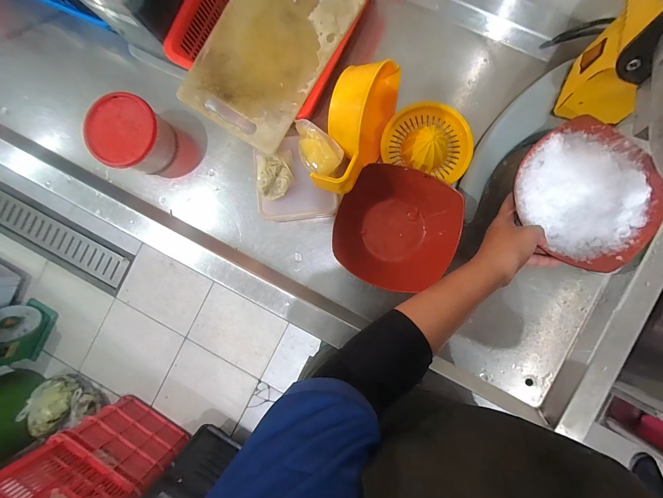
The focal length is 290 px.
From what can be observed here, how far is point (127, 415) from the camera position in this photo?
145.6cm

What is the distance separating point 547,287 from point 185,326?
1538 mm

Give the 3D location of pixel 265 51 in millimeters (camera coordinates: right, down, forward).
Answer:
(-87, -259, 379)

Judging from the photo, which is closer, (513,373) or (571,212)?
(571,212)

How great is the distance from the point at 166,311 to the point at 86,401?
2.563 feet

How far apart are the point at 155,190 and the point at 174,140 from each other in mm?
92

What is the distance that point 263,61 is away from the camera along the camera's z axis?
0.380 meters

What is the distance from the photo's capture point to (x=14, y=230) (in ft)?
5.080

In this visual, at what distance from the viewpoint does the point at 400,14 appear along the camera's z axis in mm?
484

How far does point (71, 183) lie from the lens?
50.0 cm

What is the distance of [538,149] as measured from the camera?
371mm

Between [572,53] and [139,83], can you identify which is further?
[139,83]

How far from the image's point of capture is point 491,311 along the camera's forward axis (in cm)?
45.0

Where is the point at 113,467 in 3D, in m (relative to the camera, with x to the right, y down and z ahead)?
(-0.919, 0.921, 1.218)

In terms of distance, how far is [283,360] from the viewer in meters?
1.419

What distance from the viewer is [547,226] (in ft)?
1.213

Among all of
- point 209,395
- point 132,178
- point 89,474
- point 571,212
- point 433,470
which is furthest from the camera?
point 209,395

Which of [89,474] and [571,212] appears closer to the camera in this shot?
[571,212]

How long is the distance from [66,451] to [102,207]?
1.377m

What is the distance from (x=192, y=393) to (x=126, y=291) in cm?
65.7

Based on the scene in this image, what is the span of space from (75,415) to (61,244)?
95.8cm

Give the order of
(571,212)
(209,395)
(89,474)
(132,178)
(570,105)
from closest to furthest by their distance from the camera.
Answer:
(571,212), (570,105), (132,178), (89,474), (209,395)

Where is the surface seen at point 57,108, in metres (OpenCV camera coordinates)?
(-0.507, -0.260, 0.534)
